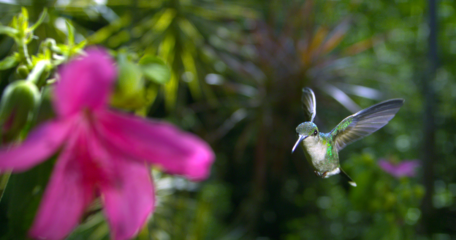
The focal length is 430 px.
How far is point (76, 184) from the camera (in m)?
0.218
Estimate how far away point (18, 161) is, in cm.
19.2
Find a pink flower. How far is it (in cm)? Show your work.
Pixel: (399, 167)
Edge pixels: (378, 165), (419, 166)
Size in pixels = sqrt((419 - 378)**2 + (166 - 165)**2) = 41 px
True size ~ 5.6 cm
Distance = focal length * true size / size in pixels = 430 * 5.6 / 41 = 58.7 cm
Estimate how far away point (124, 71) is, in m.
0.228
